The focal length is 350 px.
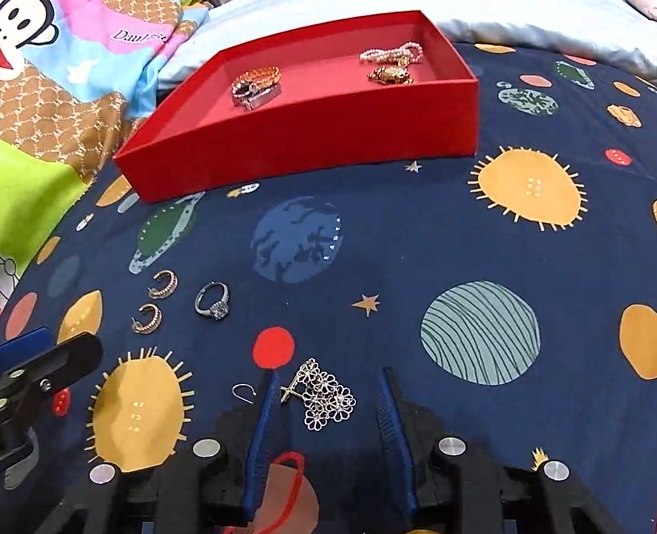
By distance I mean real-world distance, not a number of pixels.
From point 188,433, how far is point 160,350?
1.90 inches

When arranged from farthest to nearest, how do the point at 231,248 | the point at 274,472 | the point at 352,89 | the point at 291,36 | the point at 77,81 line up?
the point at 77,81, the point at 291,36, the point at 352,89, the point at 231,248, the point at 274,472

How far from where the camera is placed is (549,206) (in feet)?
0.515

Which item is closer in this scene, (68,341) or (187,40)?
(68,341)

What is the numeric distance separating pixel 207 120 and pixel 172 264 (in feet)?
0.642

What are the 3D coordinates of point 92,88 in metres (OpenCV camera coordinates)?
(-0.341, -0.269, 0.382)

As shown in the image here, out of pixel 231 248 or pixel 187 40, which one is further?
pixel 187 40

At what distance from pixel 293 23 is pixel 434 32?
0.244 meters

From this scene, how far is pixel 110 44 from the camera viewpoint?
439 millimetres

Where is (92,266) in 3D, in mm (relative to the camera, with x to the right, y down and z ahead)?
(-174, -4, 220)

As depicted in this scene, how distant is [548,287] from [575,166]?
99 millimetres

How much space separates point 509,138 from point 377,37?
0.224 m

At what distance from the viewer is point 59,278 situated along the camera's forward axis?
227 mm

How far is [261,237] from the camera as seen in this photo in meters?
0.188

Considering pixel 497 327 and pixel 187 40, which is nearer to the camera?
pixel 497 327

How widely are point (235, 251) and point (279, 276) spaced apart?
0.114 feet

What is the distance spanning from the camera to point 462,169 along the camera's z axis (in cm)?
18.6

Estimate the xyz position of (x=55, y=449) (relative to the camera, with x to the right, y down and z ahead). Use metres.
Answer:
(-0.152, 0.097, 0.132)

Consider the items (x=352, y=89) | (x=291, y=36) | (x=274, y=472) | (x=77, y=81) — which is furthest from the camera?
(x=77, y=81)

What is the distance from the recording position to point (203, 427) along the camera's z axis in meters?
0.128

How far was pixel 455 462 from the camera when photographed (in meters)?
0.068

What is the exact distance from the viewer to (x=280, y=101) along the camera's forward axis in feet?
1.004

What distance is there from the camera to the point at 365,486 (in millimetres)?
102
